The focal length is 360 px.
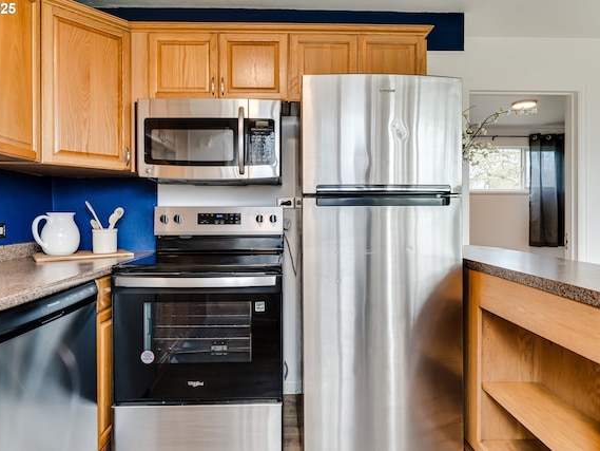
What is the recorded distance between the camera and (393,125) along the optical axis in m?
1.57

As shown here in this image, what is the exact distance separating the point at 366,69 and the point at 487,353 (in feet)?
5.07

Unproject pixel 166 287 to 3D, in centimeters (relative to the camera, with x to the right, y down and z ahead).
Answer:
(-58, 27, 159)

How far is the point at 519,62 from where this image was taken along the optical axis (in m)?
2.53

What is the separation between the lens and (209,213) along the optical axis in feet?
7.15

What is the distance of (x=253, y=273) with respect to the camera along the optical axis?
1613 mm

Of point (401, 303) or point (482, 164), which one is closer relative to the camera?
point (401, 303)

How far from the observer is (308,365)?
158cm

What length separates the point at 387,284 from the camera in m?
1.56

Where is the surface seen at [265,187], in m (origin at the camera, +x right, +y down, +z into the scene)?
(-0.22, -0.24, 2.30)

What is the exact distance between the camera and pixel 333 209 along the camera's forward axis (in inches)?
61.6

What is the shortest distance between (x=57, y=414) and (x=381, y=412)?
1227mm

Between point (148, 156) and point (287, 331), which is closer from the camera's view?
point (148, 156)

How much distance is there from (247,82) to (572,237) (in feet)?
8.28

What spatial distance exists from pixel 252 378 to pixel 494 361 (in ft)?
3.32

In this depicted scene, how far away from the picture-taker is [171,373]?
5.22ft

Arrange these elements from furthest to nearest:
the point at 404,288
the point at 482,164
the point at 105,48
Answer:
the point at 482,164
the point at 105,48
the point at 404,288

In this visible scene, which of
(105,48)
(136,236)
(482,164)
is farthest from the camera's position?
(482,164)

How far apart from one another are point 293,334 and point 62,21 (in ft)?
6.74

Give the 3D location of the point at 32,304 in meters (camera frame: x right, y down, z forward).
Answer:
(-0.82, 0.24, 1.13)

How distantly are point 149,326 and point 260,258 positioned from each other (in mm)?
653

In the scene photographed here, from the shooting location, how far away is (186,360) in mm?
1601

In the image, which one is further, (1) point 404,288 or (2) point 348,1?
(2) point 348,1
